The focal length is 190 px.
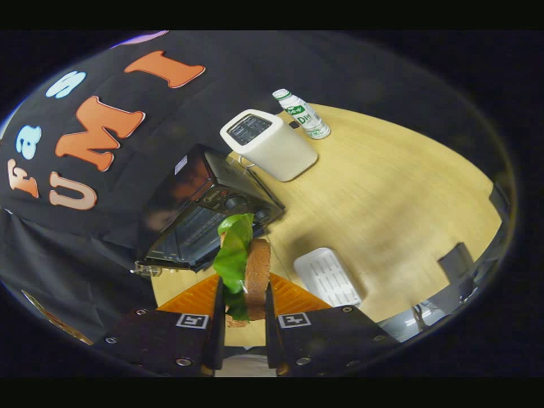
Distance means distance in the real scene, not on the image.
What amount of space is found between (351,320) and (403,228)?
26.0cm

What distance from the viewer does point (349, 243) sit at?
11.63 inches

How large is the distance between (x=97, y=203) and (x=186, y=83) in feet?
2.26

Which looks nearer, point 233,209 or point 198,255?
point 233,209

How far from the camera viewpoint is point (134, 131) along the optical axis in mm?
446

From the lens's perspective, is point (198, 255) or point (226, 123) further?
point (226, 123)

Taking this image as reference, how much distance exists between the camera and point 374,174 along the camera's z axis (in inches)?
12.38

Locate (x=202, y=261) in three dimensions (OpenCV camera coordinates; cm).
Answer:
(-18.2, 17.7, 44.8)

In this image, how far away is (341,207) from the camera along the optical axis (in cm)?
33.2

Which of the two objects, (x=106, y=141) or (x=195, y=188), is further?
(x=106, y=141)

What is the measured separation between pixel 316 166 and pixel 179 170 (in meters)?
0.30

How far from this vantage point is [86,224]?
0.59 meters

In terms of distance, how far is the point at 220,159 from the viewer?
0.38 m

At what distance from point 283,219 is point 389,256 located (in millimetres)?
232

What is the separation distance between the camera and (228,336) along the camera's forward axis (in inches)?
12.81

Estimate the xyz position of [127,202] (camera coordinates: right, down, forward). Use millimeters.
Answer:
(-634, -15, 639)

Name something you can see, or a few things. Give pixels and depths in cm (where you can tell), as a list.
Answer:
- toaster oven [211, 212]
- worktop [387, 192]: 28.8 cm
- sandwich [256, 277]
- white toaster [271, 145]: 33.5 cm
- white ribbed tray [328, 277]: 26.5 cm
- green label [297, 110]: 35.6 cm

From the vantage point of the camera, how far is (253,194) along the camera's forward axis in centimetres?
32.2
